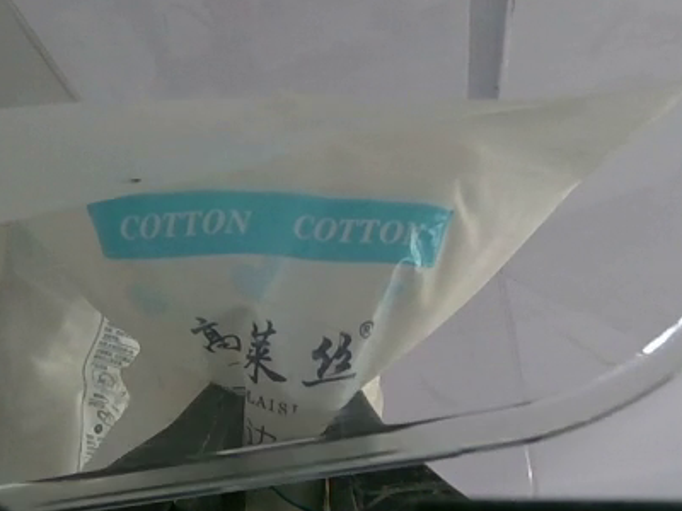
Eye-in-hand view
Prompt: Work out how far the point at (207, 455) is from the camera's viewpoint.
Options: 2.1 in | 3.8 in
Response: 3.8 in

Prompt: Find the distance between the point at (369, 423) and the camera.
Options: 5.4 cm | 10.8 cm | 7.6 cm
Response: 10.8 cm

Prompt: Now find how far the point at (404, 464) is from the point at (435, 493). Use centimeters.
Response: 1.3 cm.

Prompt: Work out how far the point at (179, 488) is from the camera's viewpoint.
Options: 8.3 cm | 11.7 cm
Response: 8.3 cm

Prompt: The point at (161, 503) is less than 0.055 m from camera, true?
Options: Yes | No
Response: No

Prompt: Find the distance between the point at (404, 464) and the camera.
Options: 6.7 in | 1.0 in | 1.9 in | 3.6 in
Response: 3.6 in

